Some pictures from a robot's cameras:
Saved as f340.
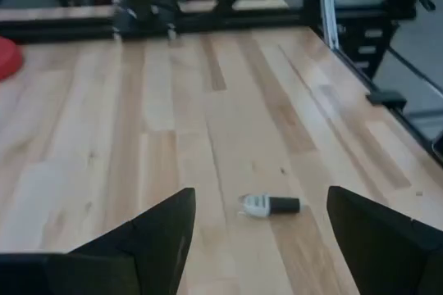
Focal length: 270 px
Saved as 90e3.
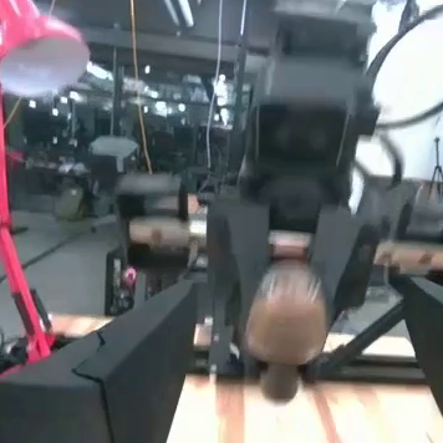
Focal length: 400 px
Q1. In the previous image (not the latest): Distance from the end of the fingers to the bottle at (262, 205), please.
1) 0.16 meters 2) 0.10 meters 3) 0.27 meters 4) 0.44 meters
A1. 1) 0.16 meters

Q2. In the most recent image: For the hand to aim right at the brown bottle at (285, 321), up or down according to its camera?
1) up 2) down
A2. 2) down

